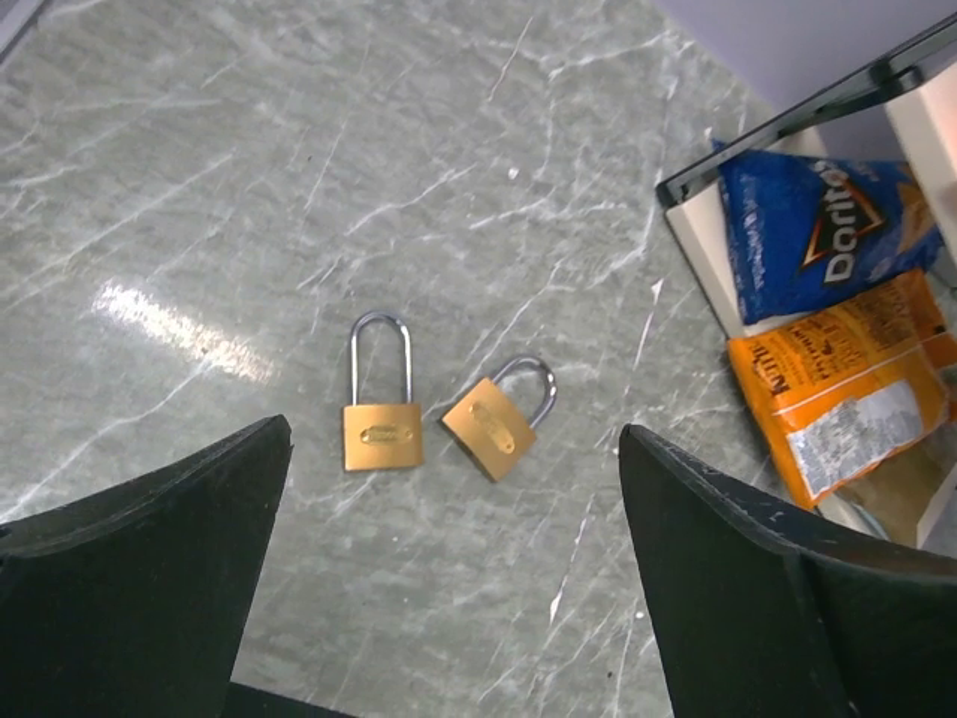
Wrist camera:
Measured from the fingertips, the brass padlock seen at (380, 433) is 27.3 centimeters away.
